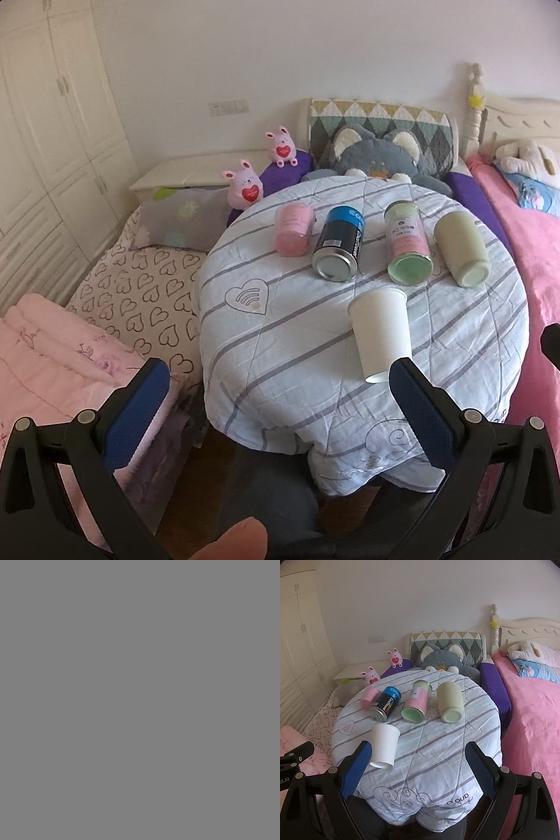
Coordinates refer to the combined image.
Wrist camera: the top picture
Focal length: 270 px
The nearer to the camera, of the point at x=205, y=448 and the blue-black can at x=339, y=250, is the blue-black can at x=339, y=250.
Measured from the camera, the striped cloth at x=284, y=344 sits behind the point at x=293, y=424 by 50 mm.
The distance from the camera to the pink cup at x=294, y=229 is 391 mm.
